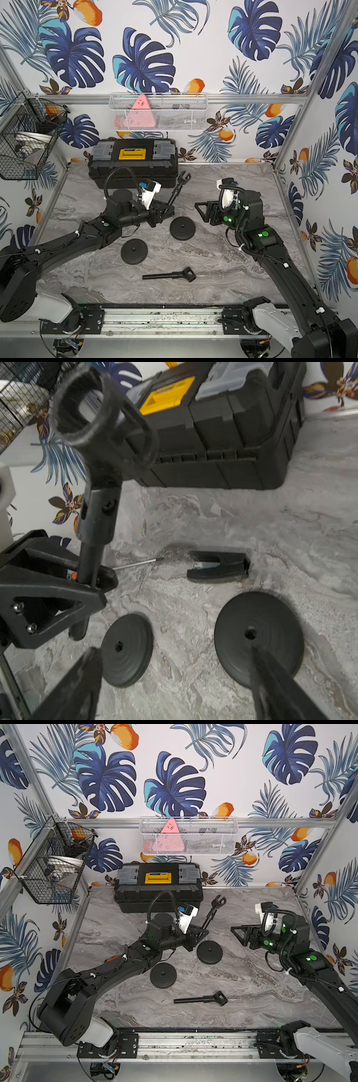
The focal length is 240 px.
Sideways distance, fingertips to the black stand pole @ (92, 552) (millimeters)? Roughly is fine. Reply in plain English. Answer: Something like 61 mm left.
